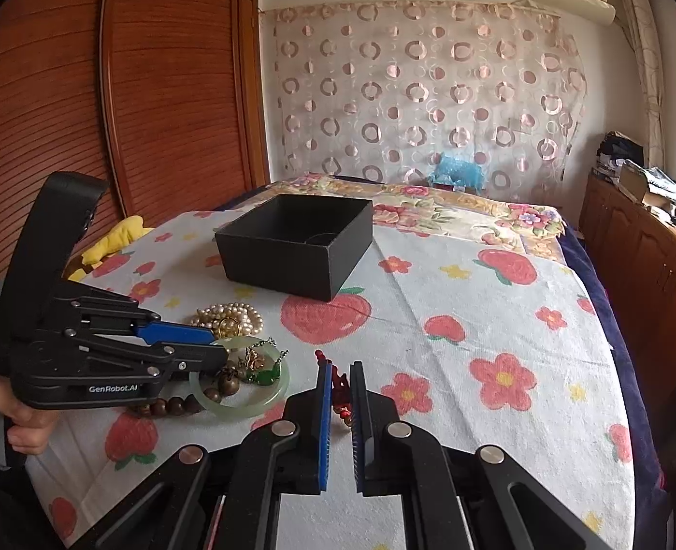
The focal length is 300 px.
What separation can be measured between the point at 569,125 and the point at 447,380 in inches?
84.82

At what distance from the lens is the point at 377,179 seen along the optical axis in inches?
84.91

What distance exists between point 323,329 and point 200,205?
3.771ft

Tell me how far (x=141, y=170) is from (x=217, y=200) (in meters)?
0.443

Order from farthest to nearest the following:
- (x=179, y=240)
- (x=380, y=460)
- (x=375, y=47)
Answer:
(x=375, y=47) → (x=179, y=240) → (x=380, y=460)

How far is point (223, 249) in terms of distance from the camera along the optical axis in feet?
0.941

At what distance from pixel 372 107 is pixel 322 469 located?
221.0 cm

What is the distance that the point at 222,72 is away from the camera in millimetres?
1058

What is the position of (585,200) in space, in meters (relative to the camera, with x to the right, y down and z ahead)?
(1.746, -0.576, 1.521)

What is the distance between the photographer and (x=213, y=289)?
0.982ft

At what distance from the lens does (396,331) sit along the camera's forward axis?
0.234 metres

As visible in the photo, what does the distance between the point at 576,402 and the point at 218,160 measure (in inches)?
55.84

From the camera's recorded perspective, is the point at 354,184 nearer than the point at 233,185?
No

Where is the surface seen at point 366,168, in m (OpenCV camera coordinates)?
(0.215, -0.802, 2.138)

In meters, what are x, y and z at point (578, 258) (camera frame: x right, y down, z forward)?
(0.897, -0.082, 0.845)

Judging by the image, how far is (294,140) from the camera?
86.92 inches

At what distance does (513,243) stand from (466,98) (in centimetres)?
126.8

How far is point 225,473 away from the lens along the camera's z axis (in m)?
0.059

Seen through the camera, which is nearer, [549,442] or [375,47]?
[549,442]

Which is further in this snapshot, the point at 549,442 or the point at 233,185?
the point at 233,185

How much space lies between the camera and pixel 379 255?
0.340m

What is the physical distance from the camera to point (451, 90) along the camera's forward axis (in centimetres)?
161.7

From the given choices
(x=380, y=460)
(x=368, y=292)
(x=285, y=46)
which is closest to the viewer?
(x=380, y=460)
